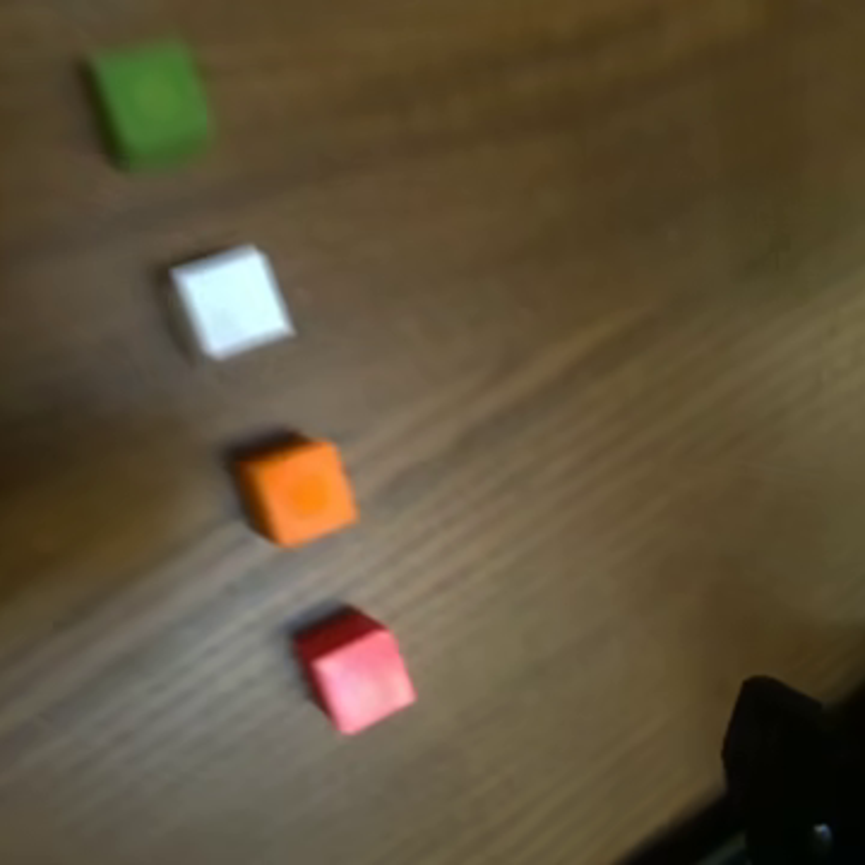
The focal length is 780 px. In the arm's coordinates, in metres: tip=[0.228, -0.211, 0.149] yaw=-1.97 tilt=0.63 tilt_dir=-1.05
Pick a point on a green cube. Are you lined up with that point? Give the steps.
Green cube: pixel (150, 106)
Where the gripper would land if lowered straight down: (172, 554)
Gap right in the image ≈ -0.013 m
Gap up in the image ≈ 0.128 m
Image right, in the arm's axes = (cos(yaw), sin(yaw)) = (cos(-1.97), sin(-1.97)) = (-0.389, -0.921)
Image up, in the arm's axes = (-sin(yaw), cos(yaw)) = (0.921, -0.389)
Move = gap right * image right + gap up * image up = -0.013 * (-0.389, -0.921) + 0.128 * (0.921, -0.389) = (0.123, -0.038) m
Goal = tip + move = (0.228, -0.211) + (0.123, -0.038) = (0.351, -0.249) m
Distance to move = sqrt(0.123^2 + (-0.038)^2) = 0.129 m
Lined up (within 0.02 m)? 0.129 >= 0.02, so no
